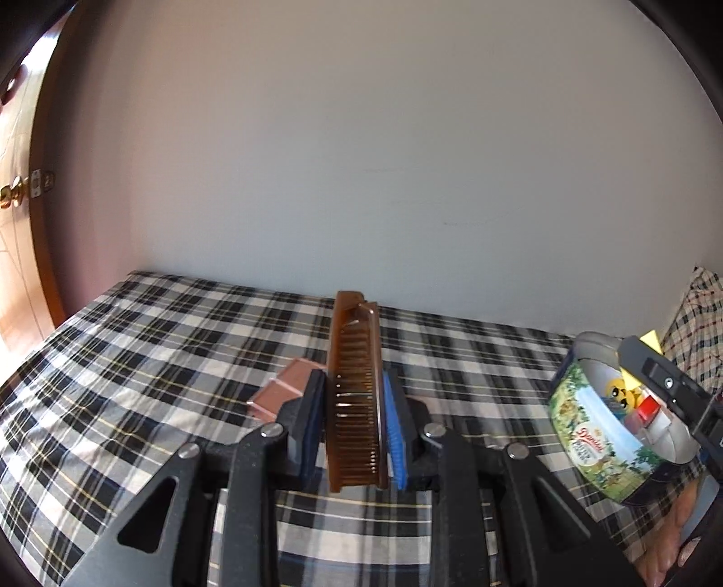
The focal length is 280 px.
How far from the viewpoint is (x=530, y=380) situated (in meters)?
0.287

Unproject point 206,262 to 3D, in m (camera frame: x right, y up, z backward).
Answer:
(-0.231, 0.074, -0.387)

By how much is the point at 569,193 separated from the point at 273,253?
0.467m

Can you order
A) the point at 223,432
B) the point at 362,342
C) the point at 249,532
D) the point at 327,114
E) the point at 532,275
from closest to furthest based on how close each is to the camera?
the point at 249,532
the point at 362,342
the point at 223,432
the point at 327,114
the point at 532,275

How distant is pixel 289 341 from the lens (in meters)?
0.299

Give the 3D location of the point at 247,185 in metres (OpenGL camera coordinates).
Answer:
(-0.146, 0.171, -0.335)

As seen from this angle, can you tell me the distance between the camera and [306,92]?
273 mm

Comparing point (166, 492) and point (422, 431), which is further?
point (422, 431)

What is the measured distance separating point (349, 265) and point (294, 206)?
0.112m

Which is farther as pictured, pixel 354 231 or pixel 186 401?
pixel 354 231

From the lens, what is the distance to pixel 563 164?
0.923 feet

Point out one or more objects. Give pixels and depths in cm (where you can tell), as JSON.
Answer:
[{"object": "brown comb", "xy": [355, 389], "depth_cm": 11.2}, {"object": "plaid bedcover", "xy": [136, 361], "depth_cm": 21.6}, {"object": "brass knob", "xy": [11, 197]}, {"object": "tin", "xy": [588, 443]}, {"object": "brown box", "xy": [283, 393], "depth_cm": 20.8}, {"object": "plaid pillow", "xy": [701, 312]}]

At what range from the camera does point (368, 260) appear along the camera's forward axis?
0.379 m

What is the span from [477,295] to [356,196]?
0.232 m

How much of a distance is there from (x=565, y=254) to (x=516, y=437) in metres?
0.319

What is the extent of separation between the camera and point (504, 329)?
397 millimetres

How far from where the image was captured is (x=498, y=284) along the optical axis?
38.3 cm

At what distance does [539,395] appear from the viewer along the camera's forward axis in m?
0.264
